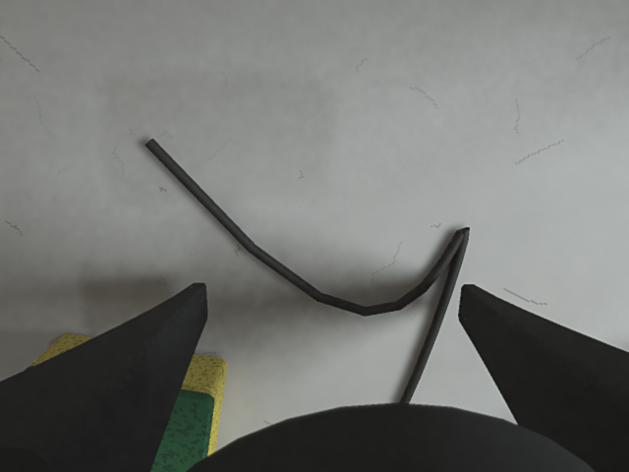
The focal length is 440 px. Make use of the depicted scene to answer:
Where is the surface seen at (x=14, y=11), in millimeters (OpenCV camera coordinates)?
(-95, -71, 139)

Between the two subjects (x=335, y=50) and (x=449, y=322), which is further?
(x=449, y=322)

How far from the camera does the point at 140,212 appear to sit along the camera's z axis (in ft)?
0.518

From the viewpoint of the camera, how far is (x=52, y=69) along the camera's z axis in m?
0.144

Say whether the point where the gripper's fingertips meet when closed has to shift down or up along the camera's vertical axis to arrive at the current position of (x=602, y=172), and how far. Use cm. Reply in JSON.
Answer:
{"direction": "up", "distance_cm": 4.5}

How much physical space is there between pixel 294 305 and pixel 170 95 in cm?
8.6

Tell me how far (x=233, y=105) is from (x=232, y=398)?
115 millimetres

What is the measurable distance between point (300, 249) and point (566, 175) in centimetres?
9.6

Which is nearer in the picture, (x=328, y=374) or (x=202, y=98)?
(x=202, y=98)

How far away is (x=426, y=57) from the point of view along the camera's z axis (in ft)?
0.466

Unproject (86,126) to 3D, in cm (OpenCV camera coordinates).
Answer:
(-7.7, -3.7, 14.9)

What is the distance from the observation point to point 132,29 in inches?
5.54

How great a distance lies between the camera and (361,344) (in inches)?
6.77

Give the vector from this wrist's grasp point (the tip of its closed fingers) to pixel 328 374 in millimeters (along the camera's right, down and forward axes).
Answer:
(-1, 32, 22)

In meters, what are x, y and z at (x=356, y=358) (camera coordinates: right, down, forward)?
(0.016, 0.048, 0.174)

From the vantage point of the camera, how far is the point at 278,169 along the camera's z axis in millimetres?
153

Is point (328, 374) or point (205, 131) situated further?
point (328, 374)

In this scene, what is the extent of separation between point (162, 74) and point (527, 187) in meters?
0.129

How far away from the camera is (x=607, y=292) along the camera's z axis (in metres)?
0.165

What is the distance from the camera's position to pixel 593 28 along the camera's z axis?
0.139 m

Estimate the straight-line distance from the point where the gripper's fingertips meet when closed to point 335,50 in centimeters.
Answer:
8.3

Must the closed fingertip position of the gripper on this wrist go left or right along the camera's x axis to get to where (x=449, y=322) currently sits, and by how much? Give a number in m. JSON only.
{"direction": "right", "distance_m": 0.045}

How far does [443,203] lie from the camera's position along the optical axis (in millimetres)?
156

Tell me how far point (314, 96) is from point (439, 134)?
0.145 feet

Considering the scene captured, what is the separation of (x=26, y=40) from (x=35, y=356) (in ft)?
0.383
